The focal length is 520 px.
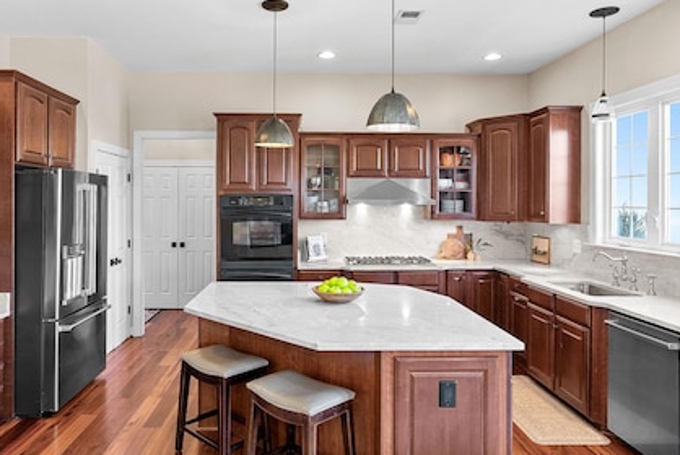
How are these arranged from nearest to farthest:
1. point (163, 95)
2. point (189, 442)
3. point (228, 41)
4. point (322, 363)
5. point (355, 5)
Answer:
1. point (322, 363)
2. point (189, 442)
3. point (355, 5)
4. point (228, 41)
5. point (163, 95)

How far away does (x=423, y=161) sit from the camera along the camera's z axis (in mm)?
5471

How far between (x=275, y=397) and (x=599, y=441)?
224 cm

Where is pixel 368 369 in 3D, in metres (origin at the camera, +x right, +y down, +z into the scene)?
(0.12, 0.65, 2.43)

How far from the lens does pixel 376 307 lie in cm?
300

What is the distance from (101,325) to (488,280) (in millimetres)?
3574

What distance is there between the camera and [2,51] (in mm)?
4112

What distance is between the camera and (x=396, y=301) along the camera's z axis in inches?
126

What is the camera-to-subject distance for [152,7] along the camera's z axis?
11.8ft

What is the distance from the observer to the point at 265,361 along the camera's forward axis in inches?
110

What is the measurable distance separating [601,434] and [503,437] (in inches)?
58.8

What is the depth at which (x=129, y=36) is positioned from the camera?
4.24 metres

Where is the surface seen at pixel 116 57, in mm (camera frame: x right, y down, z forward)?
(-2188, -1658, 4845)

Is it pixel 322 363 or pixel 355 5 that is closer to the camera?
pixel 322 363

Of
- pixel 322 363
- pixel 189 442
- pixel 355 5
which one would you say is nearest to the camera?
pixel 322 363

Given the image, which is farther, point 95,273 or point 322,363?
point 95,273

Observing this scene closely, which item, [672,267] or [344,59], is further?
[344,59]

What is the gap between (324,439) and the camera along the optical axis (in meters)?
2.66

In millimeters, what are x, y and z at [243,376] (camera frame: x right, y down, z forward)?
(-517, 781, 2717)

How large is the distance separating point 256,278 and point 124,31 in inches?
98.2

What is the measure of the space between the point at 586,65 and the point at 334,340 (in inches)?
150

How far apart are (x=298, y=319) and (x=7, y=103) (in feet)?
7.88

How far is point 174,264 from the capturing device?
6991mm
